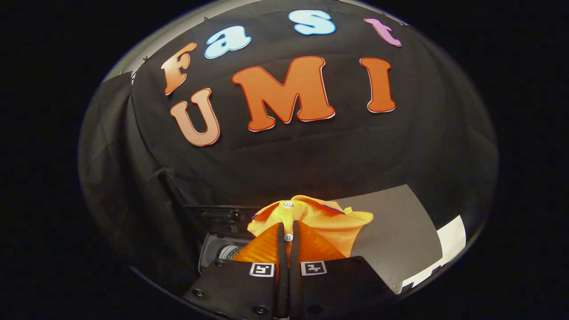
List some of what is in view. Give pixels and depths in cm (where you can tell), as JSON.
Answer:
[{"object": "washing machine", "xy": [222, 249], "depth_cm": 59.4}, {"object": "grey flat panel", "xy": [395, 231]}, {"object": "orange-yellow garment", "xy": [314, 222]}]

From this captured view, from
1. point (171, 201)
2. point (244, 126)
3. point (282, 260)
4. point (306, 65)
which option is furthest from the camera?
point (171, 201)

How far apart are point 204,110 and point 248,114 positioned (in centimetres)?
23.9

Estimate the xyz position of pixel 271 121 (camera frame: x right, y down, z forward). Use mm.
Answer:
(-73, -220, 603)

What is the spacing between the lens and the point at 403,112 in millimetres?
512

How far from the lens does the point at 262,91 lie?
52.2cm

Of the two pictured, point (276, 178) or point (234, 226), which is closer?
point (234, 226)

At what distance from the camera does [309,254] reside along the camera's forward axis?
0.085m

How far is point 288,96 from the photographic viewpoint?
1.745ft

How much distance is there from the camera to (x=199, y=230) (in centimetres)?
92.7

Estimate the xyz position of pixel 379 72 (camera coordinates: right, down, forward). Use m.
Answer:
(0.409, -0.479, 0.418)

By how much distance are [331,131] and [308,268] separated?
0.627m

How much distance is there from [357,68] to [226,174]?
0.936 m

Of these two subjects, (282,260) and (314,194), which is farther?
(314,194)

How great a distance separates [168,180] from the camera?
731 mm

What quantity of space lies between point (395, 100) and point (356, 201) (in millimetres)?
595

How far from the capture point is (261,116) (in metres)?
0.592

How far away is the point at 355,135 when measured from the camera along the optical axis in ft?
2.012
